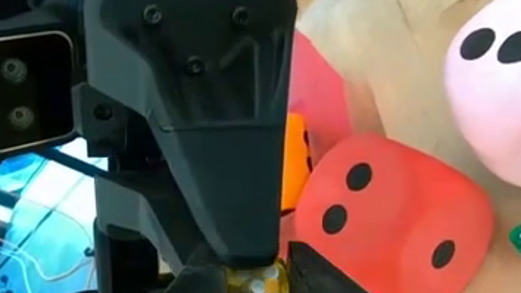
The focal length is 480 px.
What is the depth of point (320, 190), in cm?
31.5
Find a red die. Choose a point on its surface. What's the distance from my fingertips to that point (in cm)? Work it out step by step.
Where the fingertips would meet: at (241, 266), depth ≈ 11.0 cm
Red die: at (393, 215), depth ≈ 27.1 cm
Ahead = object depth - fingertip depth = 27.1 - 11.0 = 16.1 cm
Right of the fingertips ≈ 10.2 cm
Down from the fingertips ≈ 0.0 cm
Total distance = √(ahead² + right² + down²) = √(16.1² + 10.2² + 0.0²) = 19.1 cm
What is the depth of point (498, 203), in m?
0.298
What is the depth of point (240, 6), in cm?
12.7
